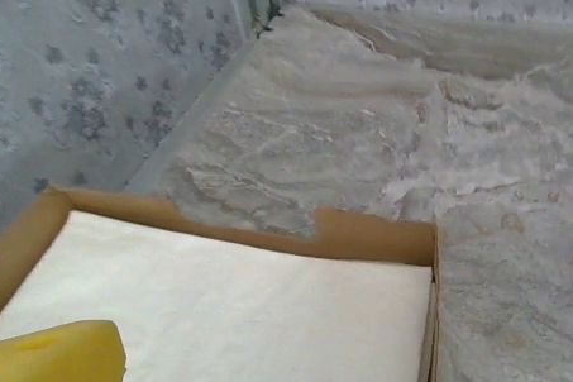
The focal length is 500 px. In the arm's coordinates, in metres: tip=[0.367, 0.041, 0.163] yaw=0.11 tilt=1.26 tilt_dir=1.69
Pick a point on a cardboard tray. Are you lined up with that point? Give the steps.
Cardboard tray: at (376, 233)
Going straight down, the gripper lands: below the picture
Error right in the picture ≈ -0.001 m
Error up in the picture ≈ 0.106 m
Picture right, in the arm's axes = (cos(yaw), sin(yaw)) = (cos(0.11), sin(0.11)) = (0.994, 0.110)
Picture up, in the arm's axes = (-sin(yaw), cos(yaw)) = (-0.110, 0.994)
Move = error right · picture right + error up · picture up = -0.001 · (0.994, 0.110) + 0.106 · (-0.110, 0.994) = (-0.013, 0.105) m
Target = tip + move = (0.367, 0.041) + (-0.013, 0.105) = (0.354, 0.146) m
Distance to move = √((-0.013)² + 0.105²) = 0.106 m
Lined up (within 0.02 m)? 0.106 ≥ 0.02, so no
